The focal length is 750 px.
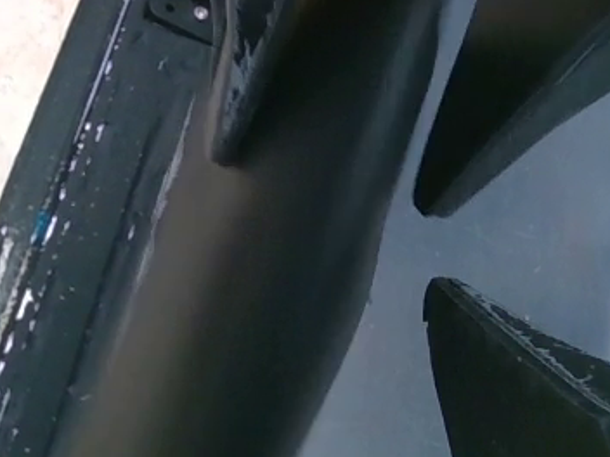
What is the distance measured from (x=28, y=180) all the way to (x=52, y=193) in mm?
16

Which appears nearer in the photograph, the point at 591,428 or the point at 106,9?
the point at 591,428

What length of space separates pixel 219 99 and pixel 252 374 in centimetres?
5.2

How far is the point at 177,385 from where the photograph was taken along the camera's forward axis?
0.456 feet

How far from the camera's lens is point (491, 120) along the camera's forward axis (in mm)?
152

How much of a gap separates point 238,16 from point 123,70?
1.217ft

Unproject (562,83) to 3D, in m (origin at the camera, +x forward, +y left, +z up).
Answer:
(0.135, -0.046, 0.026)

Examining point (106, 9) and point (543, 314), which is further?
point (543, 314)

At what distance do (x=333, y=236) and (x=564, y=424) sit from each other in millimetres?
61

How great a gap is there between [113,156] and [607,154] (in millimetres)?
476

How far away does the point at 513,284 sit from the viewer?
0.620m

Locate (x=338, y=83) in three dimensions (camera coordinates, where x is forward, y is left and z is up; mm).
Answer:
(140, -6, 28)

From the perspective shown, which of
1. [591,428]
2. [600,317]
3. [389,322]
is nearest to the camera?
[591,428]

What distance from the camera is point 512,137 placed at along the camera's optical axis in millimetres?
148

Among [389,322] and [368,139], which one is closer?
[368,139]

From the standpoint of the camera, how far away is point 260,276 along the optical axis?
139mm

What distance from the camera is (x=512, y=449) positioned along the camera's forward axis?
10.6 cm

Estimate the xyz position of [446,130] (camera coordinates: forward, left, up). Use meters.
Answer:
(0.168, -0.031, 0.022)

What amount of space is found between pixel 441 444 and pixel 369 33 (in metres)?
0.462

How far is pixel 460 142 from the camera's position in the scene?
0.531 ft

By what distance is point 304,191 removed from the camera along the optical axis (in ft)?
0.459

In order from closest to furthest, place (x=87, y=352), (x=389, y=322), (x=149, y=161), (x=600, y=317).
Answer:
(x=87, y=352) → (x=149, y=161) → (x=389, y=322) → (x=600, y=317)

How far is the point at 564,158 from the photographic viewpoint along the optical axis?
681 mm
